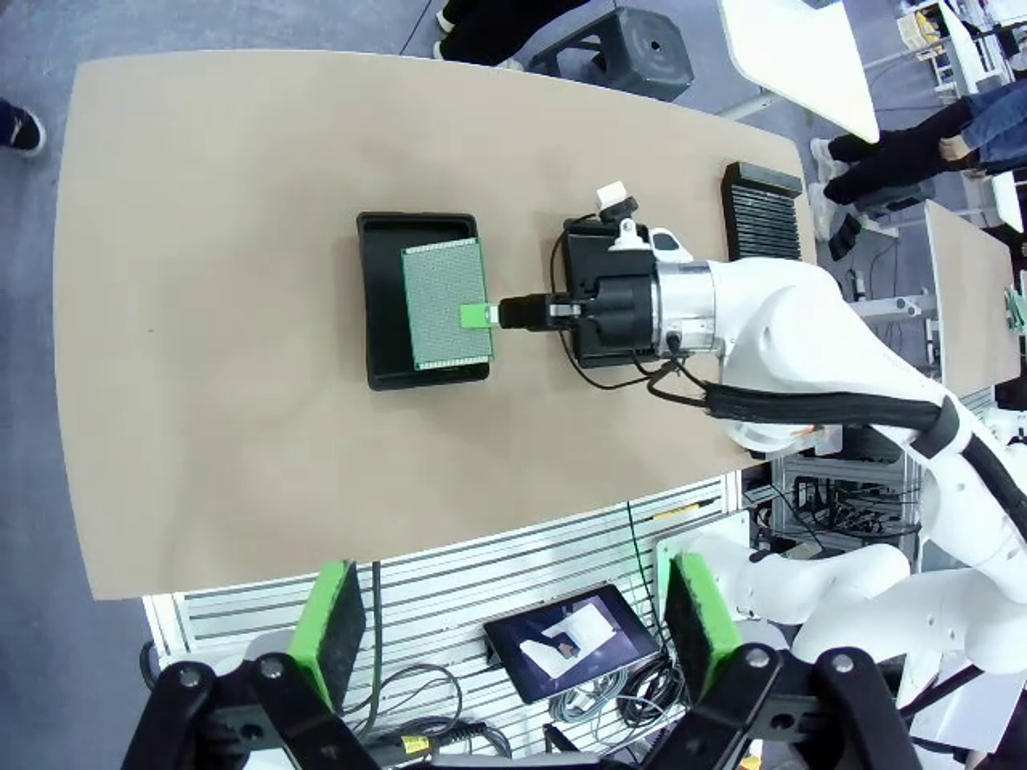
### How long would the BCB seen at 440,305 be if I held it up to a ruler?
12.1 cm

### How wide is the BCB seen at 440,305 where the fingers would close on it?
7.7 cm

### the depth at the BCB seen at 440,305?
55.5 cm

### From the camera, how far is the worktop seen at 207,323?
53.6 cm

